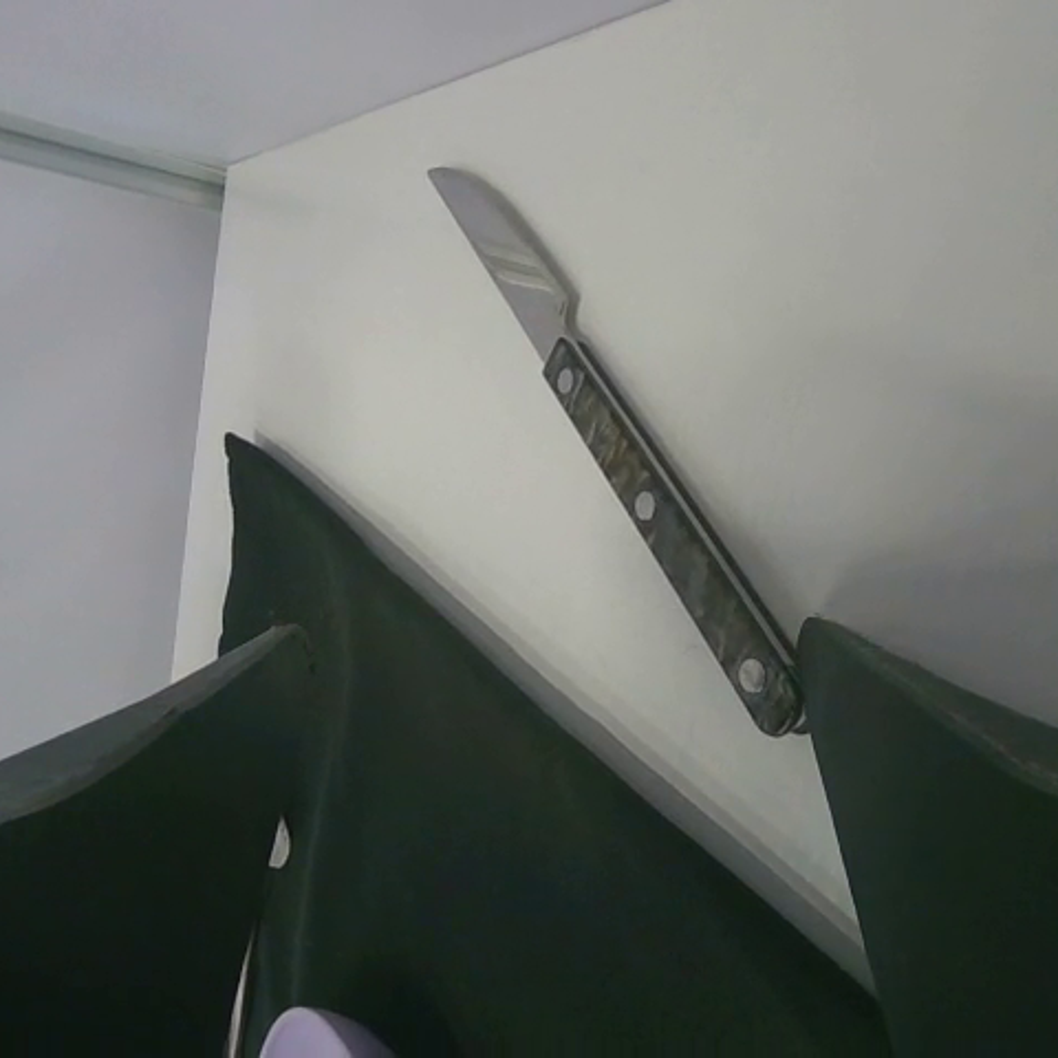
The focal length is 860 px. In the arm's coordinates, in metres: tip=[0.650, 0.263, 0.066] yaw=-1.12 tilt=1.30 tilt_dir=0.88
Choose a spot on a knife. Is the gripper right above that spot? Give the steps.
Knife: pixel (757, 655)
Where the gripper would land: (714, 649)
Offset right in the image ≈ 0.012 m
Offset up in the image ≈ -0.001 m
Image right, in the arm's axes = (cos(yaw), sin(yaw)) = (cos(-1.12), sin(-1.12)) = (0.436, -0.900)
Image up, in the arm's axes = (-sin(yaw), cos(yaw)) = (0.900, 0.436)
Move = offset right * image right + offset up * image up = 0.012 * (0.436, -0.900) + (-0.001) * (0.900, 0.436) = (0.004, -0.011) m
Target = tip + move = (0.650, 0.263) + (0.004, -0.011) = (0.654, 0.252) m
Length of the move = sqrt(0.004^2 + (-0.011)^2) = 0.012 m
Lined up (within 0.02 m)? 0.012 < 0.02, so yes
